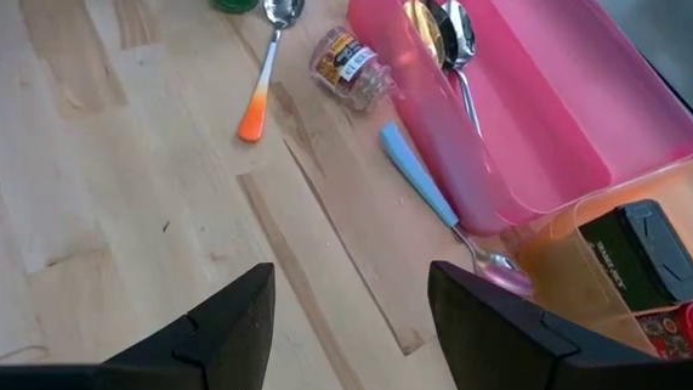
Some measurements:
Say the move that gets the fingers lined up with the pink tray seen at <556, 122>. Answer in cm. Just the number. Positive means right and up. (20.0, 1.1)
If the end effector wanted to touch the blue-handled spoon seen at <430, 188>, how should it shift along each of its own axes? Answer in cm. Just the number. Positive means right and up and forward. (6.7, -2.7, 18.0)
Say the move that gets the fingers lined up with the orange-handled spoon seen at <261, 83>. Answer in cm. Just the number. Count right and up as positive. (-5.8, 4.5)
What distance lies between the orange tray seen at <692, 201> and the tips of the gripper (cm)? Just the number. 39.0
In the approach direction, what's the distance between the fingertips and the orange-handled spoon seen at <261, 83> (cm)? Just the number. 22.2
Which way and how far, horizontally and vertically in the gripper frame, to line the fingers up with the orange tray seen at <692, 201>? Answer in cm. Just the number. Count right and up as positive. (31.1, -5.2)
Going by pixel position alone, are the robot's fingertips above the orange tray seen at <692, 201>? no
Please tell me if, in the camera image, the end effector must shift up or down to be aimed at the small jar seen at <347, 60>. up
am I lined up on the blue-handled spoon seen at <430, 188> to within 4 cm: no
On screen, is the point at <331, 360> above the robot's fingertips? no
